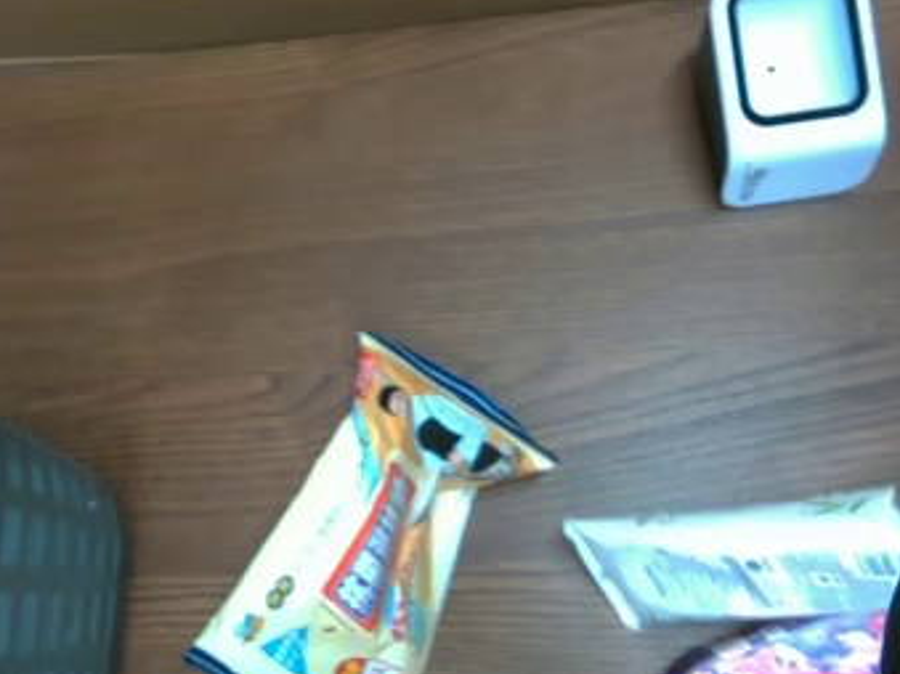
Prompt: With depth held fixed, what translation aligns the gripper with the yellow snack bag seen at (x=317, y=635)?
[a] right by 2.2 inches and up by 11.8 inches [b] right by 2.2 inches and down by 11.8 inches [c] left by 2.2 inches and down by 11.8 inches [d] left by 2.2 inches and up by 11.8 inches
Response: c

Prompt: If we only count the gripper's forward direction, how far is the yellow snack bag seen at (x=317, y=635) from the fingertips?
[a] 17.5 inches [b] 10.8 inches
Response: b

